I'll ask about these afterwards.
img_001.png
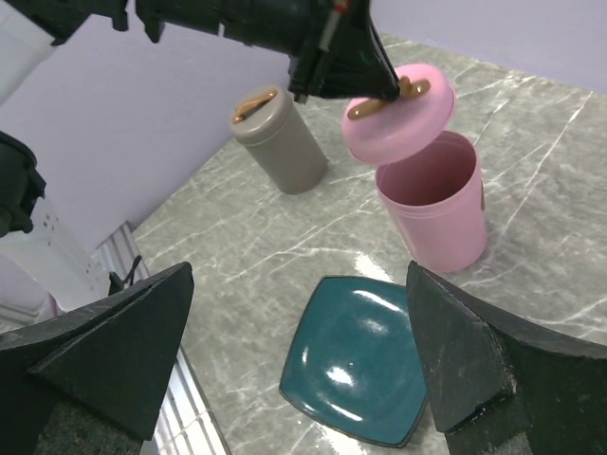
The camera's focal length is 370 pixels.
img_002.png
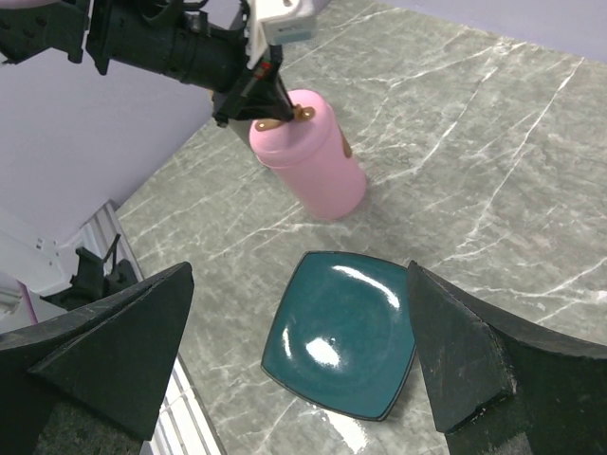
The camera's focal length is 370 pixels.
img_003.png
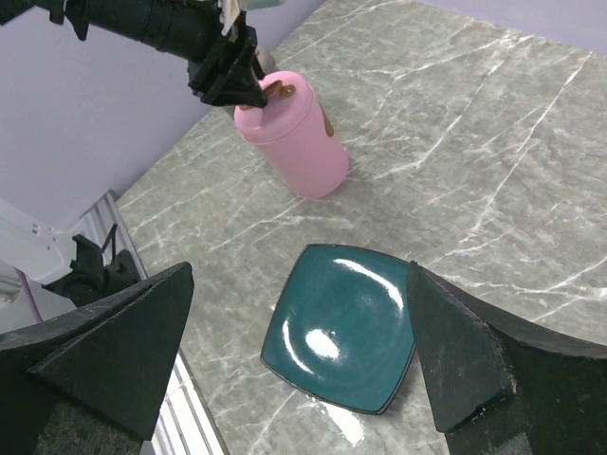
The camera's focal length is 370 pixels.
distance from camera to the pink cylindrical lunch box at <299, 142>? 47.9cm.
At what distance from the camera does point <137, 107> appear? 76.0cm.
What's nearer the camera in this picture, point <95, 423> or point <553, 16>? Point <95, 423>.
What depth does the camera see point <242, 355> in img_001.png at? 54.9cm.
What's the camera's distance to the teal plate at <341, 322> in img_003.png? 45.6cm.
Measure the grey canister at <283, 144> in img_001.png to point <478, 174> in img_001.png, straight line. 30.5cm.
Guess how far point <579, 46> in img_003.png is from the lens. 50.4cm.
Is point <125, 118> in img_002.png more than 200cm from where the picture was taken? No.
